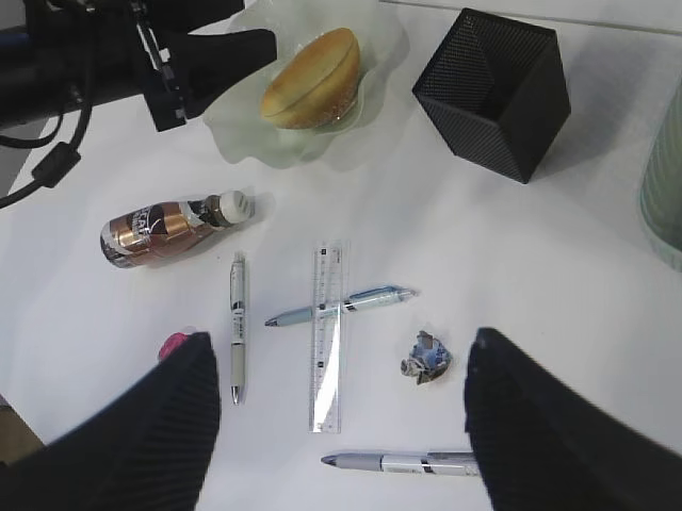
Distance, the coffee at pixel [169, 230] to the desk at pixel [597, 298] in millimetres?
407
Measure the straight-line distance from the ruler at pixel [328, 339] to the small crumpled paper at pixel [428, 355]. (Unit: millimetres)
97
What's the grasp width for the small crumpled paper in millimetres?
31
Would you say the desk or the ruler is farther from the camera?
ruler
